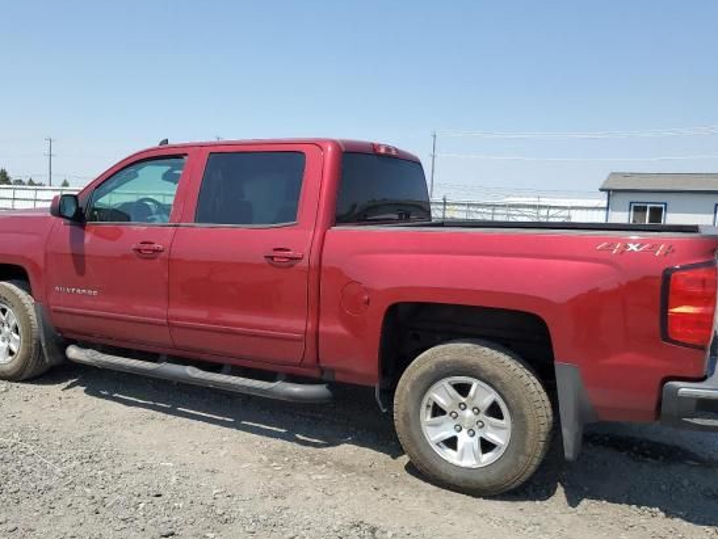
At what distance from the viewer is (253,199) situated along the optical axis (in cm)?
444

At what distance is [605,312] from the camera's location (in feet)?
10.8

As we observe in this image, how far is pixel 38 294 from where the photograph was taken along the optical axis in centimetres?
519

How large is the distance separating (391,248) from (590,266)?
1096 millimetres

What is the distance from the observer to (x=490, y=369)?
3588 millimetres

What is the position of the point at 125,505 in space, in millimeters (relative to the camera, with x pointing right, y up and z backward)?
(-1233, -1247, -3390)

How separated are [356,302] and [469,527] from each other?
139 centimetres

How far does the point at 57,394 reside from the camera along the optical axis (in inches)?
205

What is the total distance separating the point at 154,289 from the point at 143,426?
3.23 ft

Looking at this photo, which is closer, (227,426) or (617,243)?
(617,243)

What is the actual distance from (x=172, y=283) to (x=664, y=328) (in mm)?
3093

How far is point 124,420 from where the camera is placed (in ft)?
15.4

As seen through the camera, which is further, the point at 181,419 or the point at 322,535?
the point at 181,419

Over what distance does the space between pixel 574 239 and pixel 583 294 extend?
0.29m

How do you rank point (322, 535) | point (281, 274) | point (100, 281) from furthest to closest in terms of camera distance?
point (100, 281), point (281, 274), point (322, 535)

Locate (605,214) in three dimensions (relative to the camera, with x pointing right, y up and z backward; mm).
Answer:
(9394, 2094, -25371)

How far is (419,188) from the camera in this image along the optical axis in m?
5.44

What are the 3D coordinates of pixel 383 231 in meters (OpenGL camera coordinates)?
(0.15, 0.22, -3.86)

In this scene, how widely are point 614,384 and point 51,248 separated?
4.19 m

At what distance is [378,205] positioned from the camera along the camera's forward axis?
468cm

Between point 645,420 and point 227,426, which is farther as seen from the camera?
point 227,426

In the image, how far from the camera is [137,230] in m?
4.72

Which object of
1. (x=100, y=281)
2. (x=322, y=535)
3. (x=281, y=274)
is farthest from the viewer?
(x=100, y=281)
